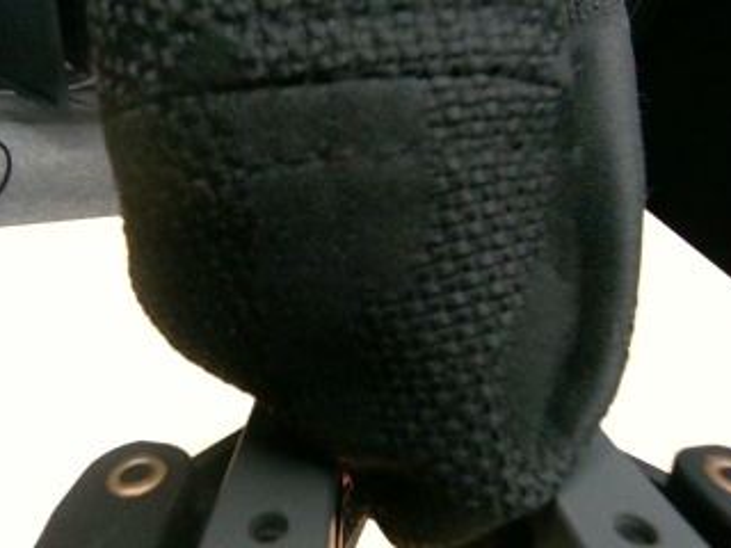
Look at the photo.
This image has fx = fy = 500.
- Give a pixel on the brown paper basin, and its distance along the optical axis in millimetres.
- The camera can't see the brown paper basin from here.
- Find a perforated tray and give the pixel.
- I can't answer that: there isn't a perforated tray in the photo.
- Identify whichever of the spot at pixel <69, 284> and the spot at pixel <243, 281> lies farther from the camera.
- the spot at pixel <69, 284>
- Which would the camera see as farther away: the spot at pixel <174, 434> or the spot at pixel <236, 188>?
- the spot at pixel <174, 434>
